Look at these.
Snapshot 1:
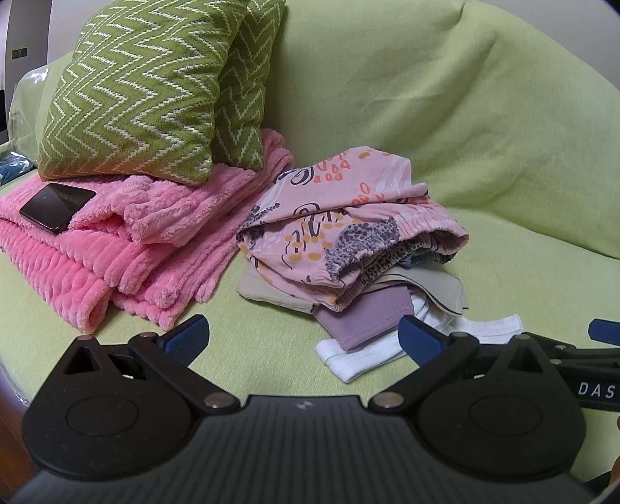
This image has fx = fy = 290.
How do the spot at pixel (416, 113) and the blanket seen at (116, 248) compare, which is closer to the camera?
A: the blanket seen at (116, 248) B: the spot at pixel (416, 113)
A
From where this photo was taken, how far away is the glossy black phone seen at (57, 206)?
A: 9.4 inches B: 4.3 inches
A
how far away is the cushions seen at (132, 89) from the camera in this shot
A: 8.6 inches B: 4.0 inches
A
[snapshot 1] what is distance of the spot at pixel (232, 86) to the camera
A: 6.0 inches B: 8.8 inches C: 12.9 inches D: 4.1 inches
C
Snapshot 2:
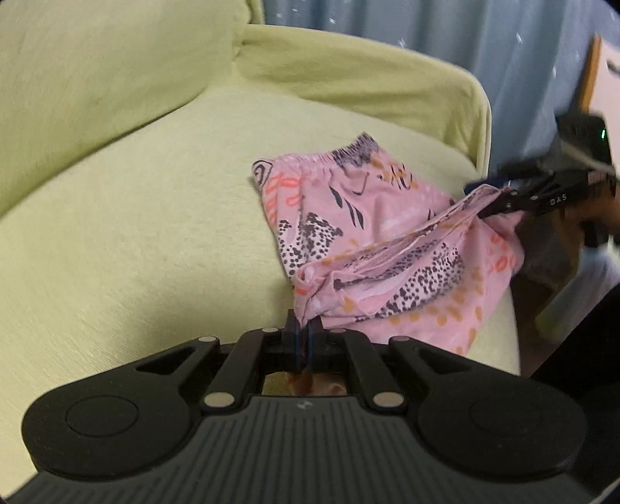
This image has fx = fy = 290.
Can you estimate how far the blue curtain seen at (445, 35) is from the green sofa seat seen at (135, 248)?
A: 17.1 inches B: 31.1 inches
B
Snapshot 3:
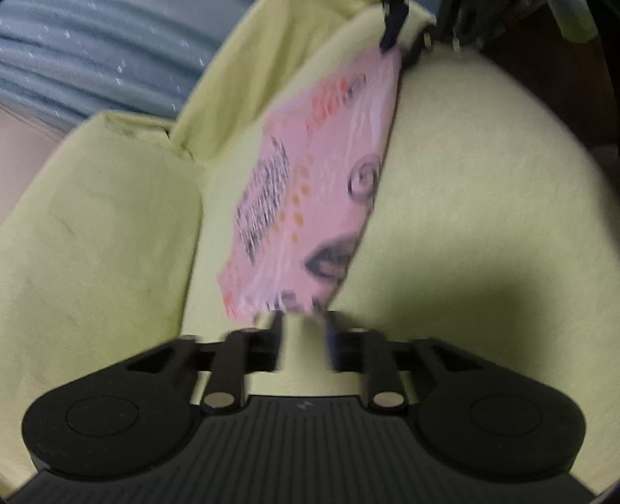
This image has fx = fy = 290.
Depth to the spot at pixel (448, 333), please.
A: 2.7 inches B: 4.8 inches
B
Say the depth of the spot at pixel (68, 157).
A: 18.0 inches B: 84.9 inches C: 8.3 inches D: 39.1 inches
A
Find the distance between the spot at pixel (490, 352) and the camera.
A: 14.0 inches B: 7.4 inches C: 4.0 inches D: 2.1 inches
C
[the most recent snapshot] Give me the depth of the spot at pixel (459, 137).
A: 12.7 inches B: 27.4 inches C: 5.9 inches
C
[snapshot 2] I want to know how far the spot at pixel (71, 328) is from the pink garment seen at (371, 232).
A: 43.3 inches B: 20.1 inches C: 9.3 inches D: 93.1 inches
C
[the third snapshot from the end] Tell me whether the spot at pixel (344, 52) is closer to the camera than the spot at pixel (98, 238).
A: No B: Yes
A
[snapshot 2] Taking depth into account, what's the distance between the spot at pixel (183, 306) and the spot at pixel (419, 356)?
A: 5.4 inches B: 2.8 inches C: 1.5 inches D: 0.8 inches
A
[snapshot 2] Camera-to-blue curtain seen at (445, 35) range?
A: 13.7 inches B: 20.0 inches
B
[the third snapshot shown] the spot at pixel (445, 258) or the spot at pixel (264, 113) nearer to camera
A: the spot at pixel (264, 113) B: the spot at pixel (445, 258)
B
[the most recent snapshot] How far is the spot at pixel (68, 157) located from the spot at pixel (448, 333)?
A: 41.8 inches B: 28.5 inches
B
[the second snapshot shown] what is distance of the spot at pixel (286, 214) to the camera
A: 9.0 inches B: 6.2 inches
A
